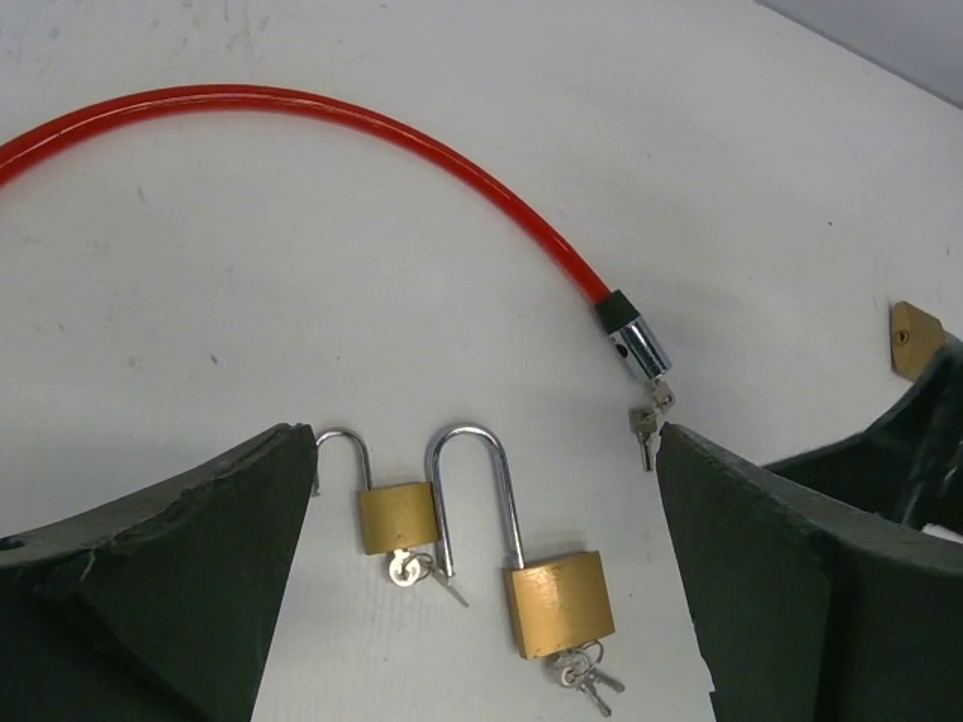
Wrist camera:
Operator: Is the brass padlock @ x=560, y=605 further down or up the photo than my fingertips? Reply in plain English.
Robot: In the photo, the brass padlock @ x=560, y=605 appears further down.
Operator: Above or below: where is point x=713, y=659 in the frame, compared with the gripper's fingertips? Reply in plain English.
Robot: In the frame, point x=713, y=659 is below the gripper's fingertips.
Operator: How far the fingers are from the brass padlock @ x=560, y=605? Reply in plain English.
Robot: The brass padlock @ x=560, y=605 sits 19.9 centimeters from the gripper's fingertips.
